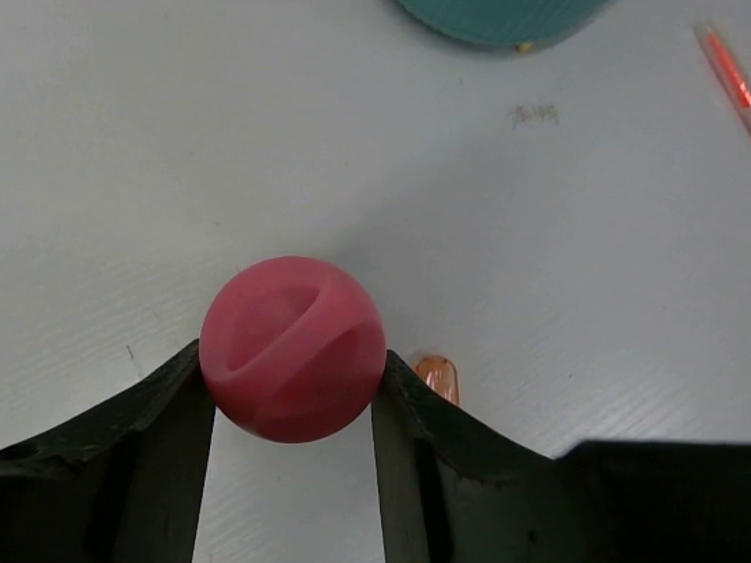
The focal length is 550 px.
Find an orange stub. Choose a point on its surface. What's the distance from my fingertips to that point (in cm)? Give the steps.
Where the fingertips would meet: at (293, 359), depth: about 14.9 cm
Orange stub: at (437, 370), depth: about 26.2 cm
Ahead = object depth - fingertip depth = 26.2 - 14.9 = 11.3 cm
Right of the fingertips: about 6.4 cm
Down from the fingertips: about 1.8 cm
Distance = sqrt(ahead^2 + right^2 + down^2) = sqrt(11.3^2 + 6.4^2 + 1.8^2) = 13.1 cm
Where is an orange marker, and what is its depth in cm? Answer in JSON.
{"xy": [715, 49], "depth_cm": 29.9}
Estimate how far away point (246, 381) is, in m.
0.123
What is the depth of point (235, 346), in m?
0.126
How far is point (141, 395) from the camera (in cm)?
10.5
